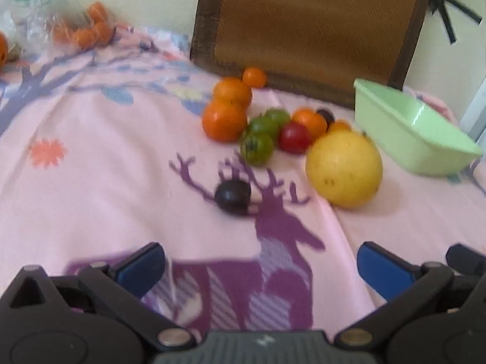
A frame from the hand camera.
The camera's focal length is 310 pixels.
Suppose a coordinate system puts the small orange fruit located at (224, 120) at a lower x than the yellow fruit located at (343, 163). Toward which image side, right or left, does x increase? Answer: right
I want a half-size crop that includes the part of the light green basket located at (412, 133). Which half do I discard, left or right? Answer: left
To tow the yellow fruit located at (343, 163) further from the centre of the photo, which side of it should the rope be tied to, right or left? Answer: right
Which would be less likely to stick out past the edges of a small coaster if placed on it, the green tomato located at (256, 148) or the yellow fruit located at (343, 163)? Answer: the green tomato
Would a sleeve tailored to the green tomato located at (256, 148) be too loose on the yellow fruit located at (343, 163)? Answer: no
